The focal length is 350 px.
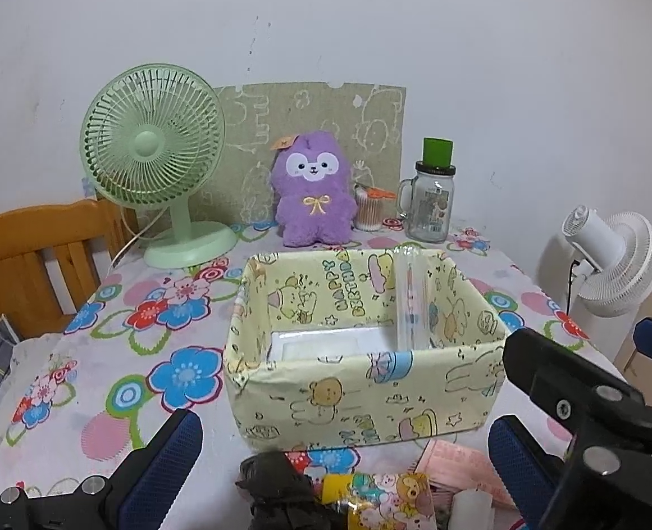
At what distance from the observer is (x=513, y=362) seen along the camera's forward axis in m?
0.10

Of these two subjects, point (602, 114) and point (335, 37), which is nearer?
point (335, 37)

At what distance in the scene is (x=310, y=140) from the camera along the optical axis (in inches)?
24.29

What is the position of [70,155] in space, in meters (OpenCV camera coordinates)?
(-0.549, -0.259, 0.571)

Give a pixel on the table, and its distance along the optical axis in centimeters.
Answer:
[127,348], 34.8 centimeters

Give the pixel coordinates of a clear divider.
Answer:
(410,302)

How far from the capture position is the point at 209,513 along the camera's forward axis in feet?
0.61

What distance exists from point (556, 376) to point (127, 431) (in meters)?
0.32

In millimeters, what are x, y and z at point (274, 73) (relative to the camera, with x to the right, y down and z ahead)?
(-100, -367, 581)

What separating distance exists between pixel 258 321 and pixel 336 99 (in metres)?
0.50

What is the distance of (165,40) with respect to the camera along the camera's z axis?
0.51 metres

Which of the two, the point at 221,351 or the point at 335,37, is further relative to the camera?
the point at 335,37

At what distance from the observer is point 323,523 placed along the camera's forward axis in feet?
0.49

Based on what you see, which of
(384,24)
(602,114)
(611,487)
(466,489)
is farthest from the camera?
(602,114)

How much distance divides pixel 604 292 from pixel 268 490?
812mm

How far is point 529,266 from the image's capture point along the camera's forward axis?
82.6 cm

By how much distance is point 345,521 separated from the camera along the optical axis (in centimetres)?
16.7

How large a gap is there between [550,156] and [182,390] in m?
0.89

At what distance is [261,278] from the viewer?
0.32m
